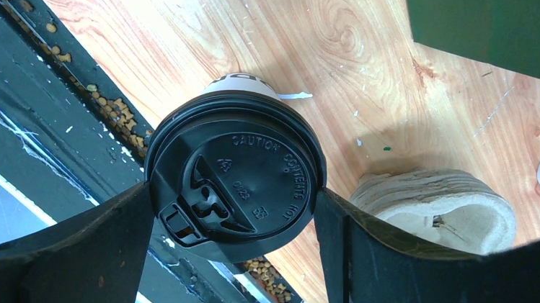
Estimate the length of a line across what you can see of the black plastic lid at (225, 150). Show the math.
True size ~ 8.1 cm
Edge pixels: (204, 95), (265, 252)
Size in the image = sqrt((265 - 204)**2 + (252 - 95)**2) = 168 px
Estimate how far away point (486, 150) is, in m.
0.26
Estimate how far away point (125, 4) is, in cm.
21.8
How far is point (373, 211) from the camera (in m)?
0.21
